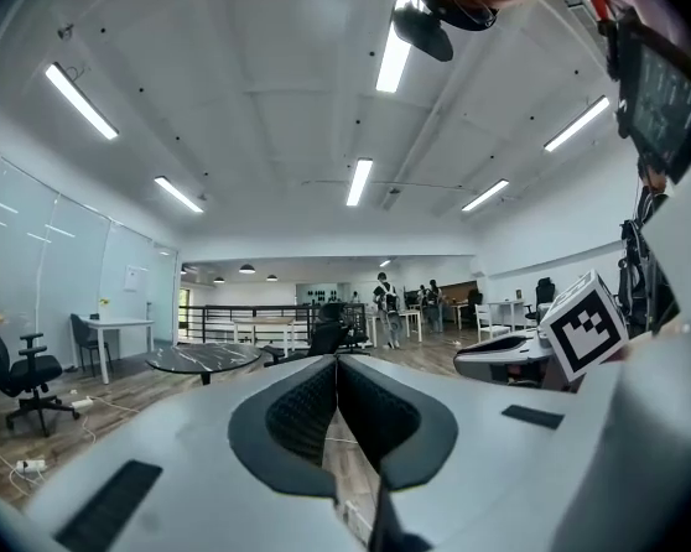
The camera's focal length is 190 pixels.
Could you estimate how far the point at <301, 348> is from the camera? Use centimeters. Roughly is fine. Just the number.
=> 379
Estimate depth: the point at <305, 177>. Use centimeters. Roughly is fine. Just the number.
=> 347
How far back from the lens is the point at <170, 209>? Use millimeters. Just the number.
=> 3057
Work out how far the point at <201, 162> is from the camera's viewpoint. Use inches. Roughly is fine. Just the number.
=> 101
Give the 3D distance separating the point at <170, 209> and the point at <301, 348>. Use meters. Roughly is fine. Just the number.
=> 4.31
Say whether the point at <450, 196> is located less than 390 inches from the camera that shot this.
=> yep
